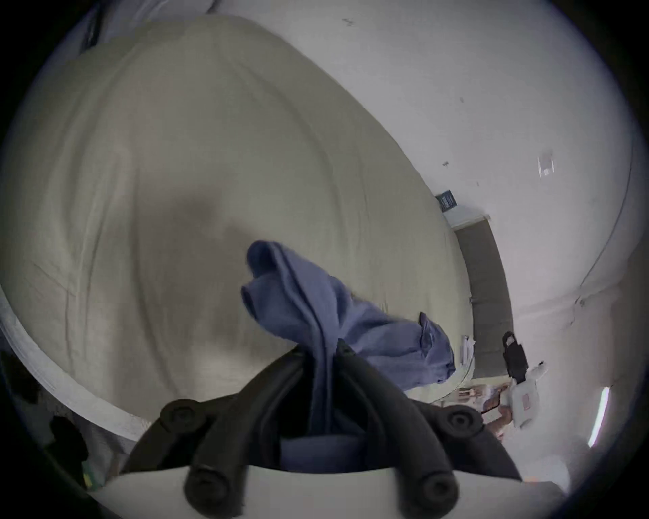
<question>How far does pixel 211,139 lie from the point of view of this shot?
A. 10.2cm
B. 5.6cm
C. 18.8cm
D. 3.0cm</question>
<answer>C</answer>
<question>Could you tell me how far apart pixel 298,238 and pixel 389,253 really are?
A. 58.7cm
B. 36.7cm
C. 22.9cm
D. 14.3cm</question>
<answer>C</answer>
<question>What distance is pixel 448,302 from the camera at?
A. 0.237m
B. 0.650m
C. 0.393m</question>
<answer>B</answer>
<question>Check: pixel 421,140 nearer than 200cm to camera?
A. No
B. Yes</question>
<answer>B</answer>
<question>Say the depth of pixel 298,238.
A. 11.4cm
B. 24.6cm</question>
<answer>B</answer>
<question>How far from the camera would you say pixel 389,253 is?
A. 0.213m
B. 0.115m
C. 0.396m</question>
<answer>C</answer>
